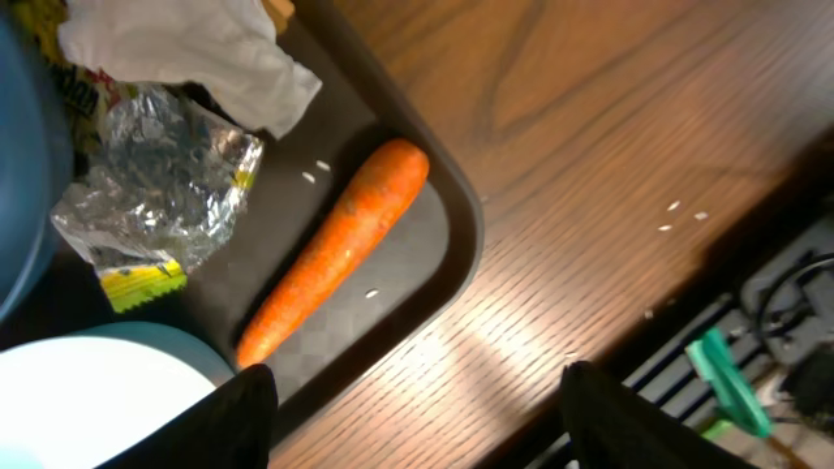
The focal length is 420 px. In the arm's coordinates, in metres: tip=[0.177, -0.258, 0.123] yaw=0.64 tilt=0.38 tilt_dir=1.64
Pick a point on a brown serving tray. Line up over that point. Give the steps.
Brown serving tray: at (418, 269)
Going straight down, the gripper lands at: (367, 266)
Offset right in the image ≈ 0.027 m
Offset up in the image ≈ -0.003 m
Image right, in the arm's axes = (cos(yaw), sin(yaw)) = (cos(0.64), sin(0.64)) = (0.802, 0.597)
Image up, in the arm's axes = (-sin(yaw), cos(yaw)) = (-0.597, 0.802)
Move = offset right × image right + offset up × image up = 0.027 × (0.802, 0.597) + (-0.003) × (-0.597, 0.802) = (0.023, 0.014) m
Target = tip + move = (0.177, -0.258) + (0.023, 0.014) = (0.200, -0.244) m
Length of the move = √(0.023² + 0.014²) = 0.027 m
Lined up to begin with (within 0.02 m)? 0.027 ≥ 0.02, so no
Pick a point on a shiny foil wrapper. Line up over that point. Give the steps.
Shiny foil wrapper: at (154, 203)
Going straight down, the gripper lands at: (367, 266)
Offset right in the image ≈ -0.090 m
Offset up in the image ≈ 0.035 m
Image right, in the arm's axes = (cos(yaw), sin(yaw)) = (cos(0.64), sin(0.64)) = (0.802, 0.597)
Image up, in the arm's axes = (-sin(yaw), cos(yaw)) = (-0.597, 0.802)
Move = offset right × image right + offset up × image up = -0.090 × (0.802, 0.597) + 0.035 × (-0.597, 0.802) = (-0.093, -0.026) m
Target = tip + move = (0.177, -0.258) + (-0.093, -0.026) = (0.084, -0.284) m
Length of the move = √((-0.093)² + (-0.026)²) = 0.097 m
Lined up to begin with (within 0.02 m)? 0.097 ≥ 0.02, so no
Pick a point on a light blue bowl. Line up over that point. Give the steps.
Light blue bowl: at (35, 147)
Going straight down, the gripper lands at: (367, 266)
Offset right in the image ≈ -0.119 m
Offset up in the image ≈ 0.056 m
Image right, in the arm's axes = (cos(yaw), sin(yaw)) = (cos(0.64), sin(0.64)) = (0.802, 0.597)
Image up, in the arm's axes = (-sin(yaw), cos(yaw)) = (-0.597, 0.802)
Move = offset right × image right + offset up × image up = -0.119 × (0.802, 0.597) + 0.056 × (-0.597, 0.802) = (-0.129, -0.026) m
Target = tip + move = (0.177, -0.258) + (-0.129, -0.026) = (0.048, -0.284) m
Length of the move = √((-0.129)² + (-0.026)²) = 0.132 m
Lined up to begin with (within 0.02 m)? 0.132 ≥ 0.02, so no
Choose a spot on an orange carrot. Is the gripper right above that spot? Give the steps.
Orange carrot: at (388, 180)
Going straight down, the gripper lands at: (367, 266)
Offset right in the image ≈ 0.007 m
Offset up in the image ≈ 0.045 m
Image right, in the arm's axes = (cos(yaw), sin(yaw)) = (cos(0.64), sin(0.64)) = (0.802, 0.597)
Image up, in the arm's axes = (-sin(yaw), cos(yaw)) = (-0.597, 0.802)
Move = offset right × image right + offset up × image up = 0.007 × (0.802, 0.597) + 0.045 × (-0.597, 0.802) = (-0.021, 0.040) m
Target = tip + move = (0.177, -0.258) + (-0.021, 0.040) = (0.156, -0.218) m
Length of the move = √((-0.021)² + 0.040²) = 0.045 m
Lined up (within 0.02 m)? 0.045 ≥ 0.02, so no
